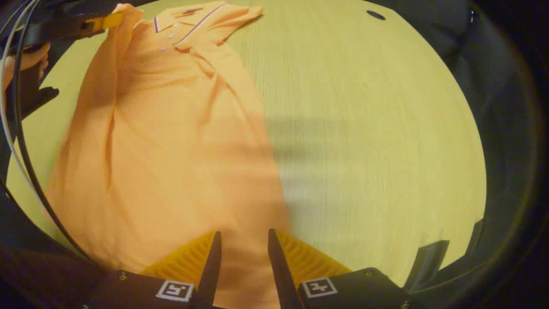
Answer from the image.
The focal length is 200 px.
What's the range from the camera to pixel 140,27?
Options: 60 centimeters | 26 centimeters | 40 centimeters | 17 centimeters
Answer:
26 centimeters
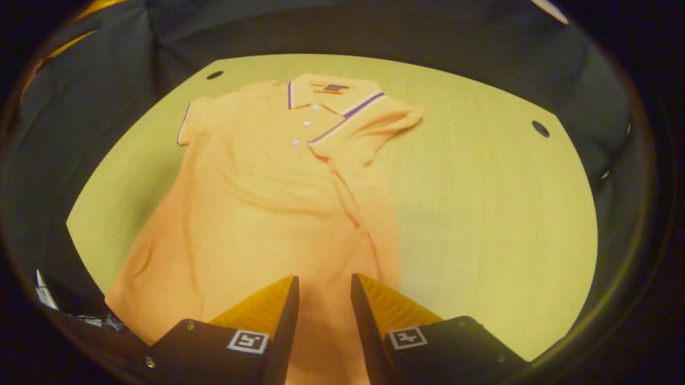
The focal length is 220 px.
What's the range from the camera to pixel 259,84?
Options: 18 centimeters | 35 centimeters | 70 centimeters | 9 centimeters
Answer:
35 centimeters
